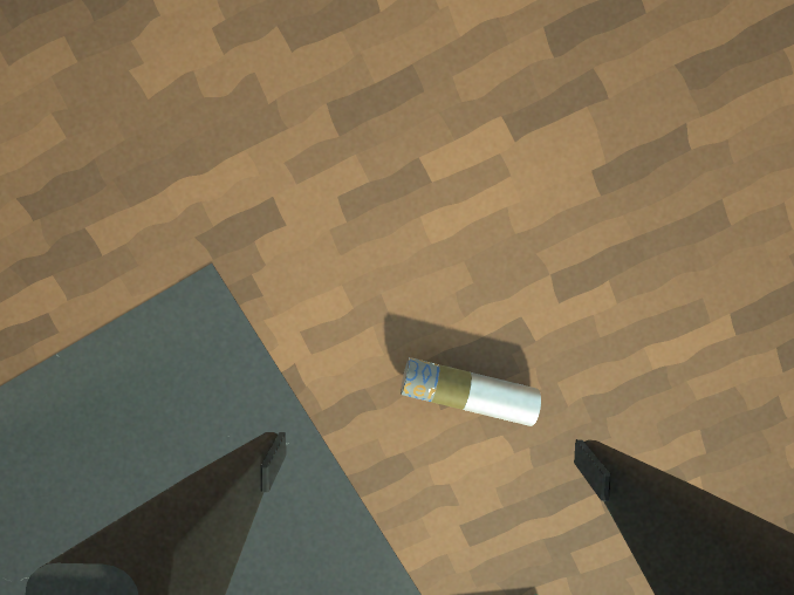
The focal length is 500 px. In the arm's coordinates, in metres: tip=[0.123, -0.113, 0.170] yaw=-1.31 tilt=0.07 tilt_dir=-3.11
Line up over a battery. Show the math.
Battery: at (471, 391)
Going straight down, the gripper lands at: (419, 328)
Error right in the image ~ 0.025 m
Error up in the image ~ -0.024 m
Image right, in the arm's axes = (cos(yaw), sin(yaw)) = (cos(-1.31), sin(-1.31)) = (0.258, -0.966)
Image up, in the arm's axes = (-sin(yaw), cos(yaw)) = (0.966, 0.258)
Move = error right * image right + error up * image up = 0.025 * (0.258, -0.966) + (-0.024) * (0.966, 0.258) = (-0.017, -0.030) m
New position = tip + move = (0.123, -0.113) + (-0.017, -0.030) = (0.106, -0.143) m
Length of the move = sqrt((-0.017)**2 + (-0.030)**2) = 0.034 m
Lined up before the move (within 0.02 m)? 0.034 >= 0.02, so no
